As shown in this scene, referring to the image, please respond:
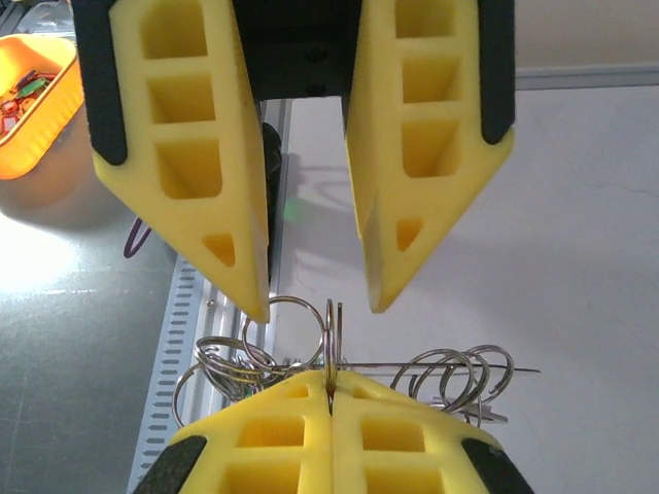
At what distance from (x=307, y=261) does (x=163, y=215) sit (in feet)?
1.351

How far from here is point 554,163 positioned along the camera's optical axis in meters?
0.533

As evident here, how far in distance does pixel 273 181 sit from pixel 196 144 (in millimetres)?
465

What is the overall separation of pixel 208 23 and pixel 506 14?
0.052 meters

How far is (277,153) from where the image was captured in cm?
42.4

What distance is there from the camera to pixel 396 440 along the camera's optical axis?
0.238 ft

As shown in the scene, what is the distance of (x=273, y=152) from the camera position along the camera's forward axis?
0.413 m

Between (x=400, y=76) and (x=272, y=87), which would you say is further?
(x=272, y=87)

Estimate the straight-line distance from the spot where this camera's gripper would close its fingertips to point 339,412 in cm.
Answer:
2.3

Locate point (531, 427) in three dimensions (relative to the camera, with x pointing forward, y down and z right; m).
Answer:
(0.380, 0.171, 0.194)

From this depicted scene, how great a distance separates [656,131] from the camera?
0.551 meters

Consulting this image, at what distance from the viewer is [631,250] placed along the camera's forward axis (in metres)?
0.465

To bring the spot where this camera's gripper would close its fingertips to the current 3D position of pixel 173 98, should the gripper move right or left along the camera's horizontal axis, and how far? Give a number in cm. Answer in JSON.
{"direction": "left", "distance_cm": 2.9}

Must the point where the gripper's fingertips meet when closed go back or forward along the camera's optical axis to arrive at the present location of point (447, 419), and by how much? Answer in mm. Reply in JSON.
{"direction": "back", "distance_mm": 24}

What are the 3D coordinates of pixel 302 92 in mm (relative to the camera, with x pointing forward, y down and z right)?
(127, -49, -8)

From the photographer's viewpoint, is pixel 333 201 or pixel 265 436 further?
pixel 333 201

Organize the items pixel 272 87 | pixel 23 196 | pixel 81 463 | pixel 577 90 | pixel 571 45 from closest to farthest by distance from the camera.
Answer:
pixel 272 87 → pixel 81 463 → pixel 23 196 → pixel 577 90 → pixel 571 45

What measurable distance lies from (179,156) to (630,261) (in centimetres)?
53.9

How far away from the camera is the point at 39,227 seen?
1.716 feet

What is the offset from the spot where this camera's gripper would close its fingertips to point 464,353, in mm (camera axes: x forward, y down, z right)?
(305, 72, 135)

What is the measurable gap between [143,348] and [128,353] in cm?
1.7

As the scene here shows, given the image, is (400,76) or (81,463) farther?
(81,463)

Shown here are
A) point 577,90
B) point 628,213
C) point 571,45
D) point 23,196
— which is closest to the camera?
point 628,213

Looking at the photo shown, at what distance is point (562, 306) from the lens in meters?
0.436

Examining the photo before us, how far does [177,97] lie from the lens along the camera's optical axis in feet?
0.234

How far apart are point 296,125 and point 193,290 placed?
0.283m

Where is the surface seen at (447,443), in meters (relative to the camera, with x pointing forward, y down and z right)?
(0.062, 0.030, 0.019)
